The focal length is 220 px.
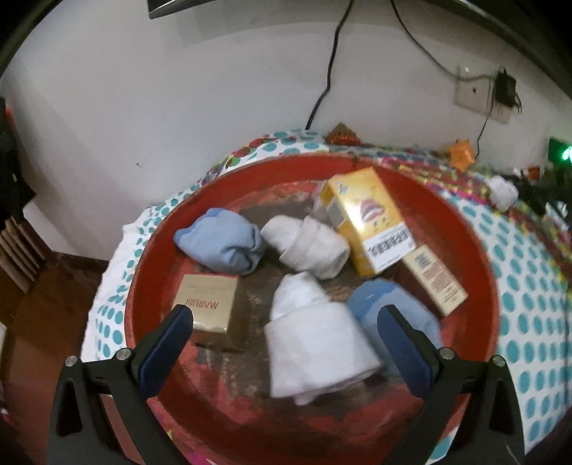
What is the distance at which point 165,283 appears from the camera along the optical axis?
0.194 meters

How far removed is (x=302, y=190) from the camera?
0.279 metres

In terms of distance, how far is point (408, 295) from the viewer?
126mm

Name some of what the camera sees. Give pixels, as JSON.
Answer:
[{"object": "cloth-covered table", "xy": [529, 286]}]

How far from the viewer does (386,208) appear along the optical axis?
6.82 inches

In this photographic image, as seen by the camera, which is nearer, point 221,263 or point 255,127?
point 221,263

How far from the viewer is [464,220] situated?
166mm

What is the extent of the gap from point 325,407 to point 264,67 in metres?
0.455

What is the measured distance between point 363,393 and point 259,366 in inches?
3.05

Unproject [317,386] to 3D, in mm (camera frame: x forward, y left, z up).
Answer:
(95, -17, -74)

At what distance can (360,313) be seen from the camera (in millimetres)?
135

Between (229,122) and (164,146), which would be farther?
(164,146)

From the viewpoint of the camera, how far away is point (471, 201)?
240mm

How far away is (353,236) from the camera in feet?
0.556

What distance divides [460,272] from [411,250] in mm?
69

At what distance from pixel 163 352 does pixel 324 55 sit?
421mm

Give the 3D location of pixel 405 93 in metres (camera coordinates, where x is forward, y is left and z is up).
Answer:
(0.283, -0.217, 0.268)
